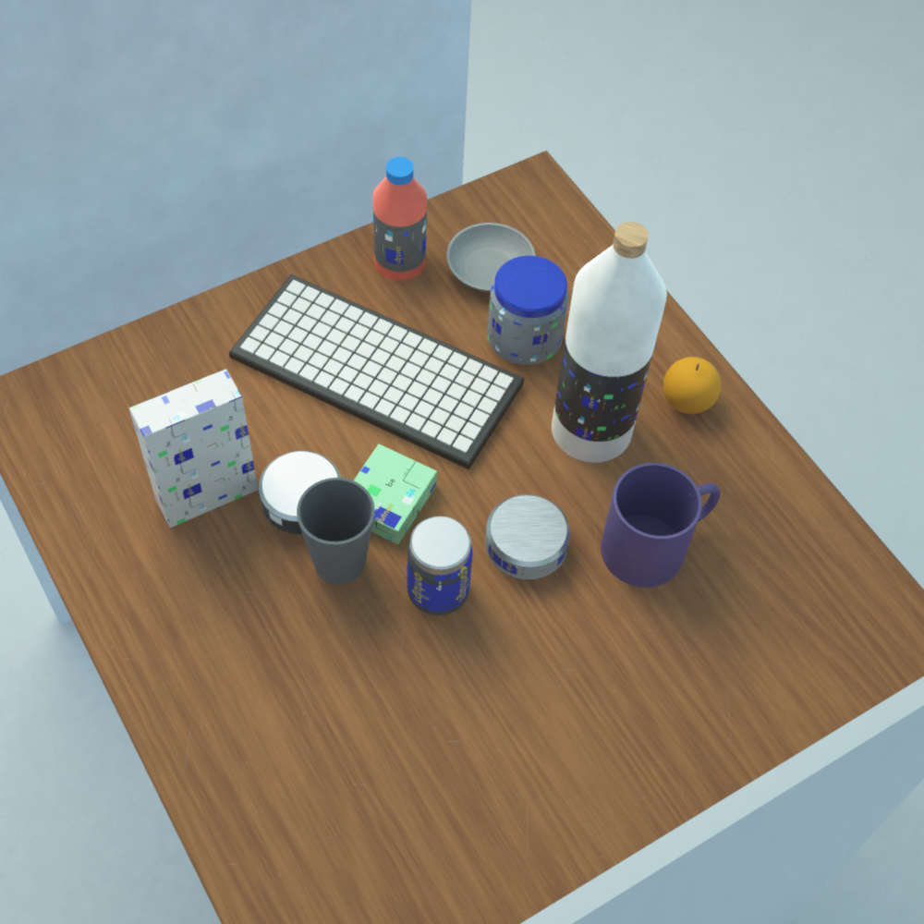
To pick up the box near (196, 447), how wide is it across in feet?
Answer: About 0.3 ft.
the bottle near (608, 348) how wide
(Unit: feet)
Answer: 0.3 ft, roughly.
Work out how long the keyboard near (379, 370) is. (Unit: feet)
Answer: It's about 1.0 ft long.
Distance from the keyboard near (379, 370) to the box near (196, 447) in feet?
Answer: approx 0.9 ft
closer one? the bottle near (608, 348) / the keyboard near (379, 370)
Answer: The bottle is closest.
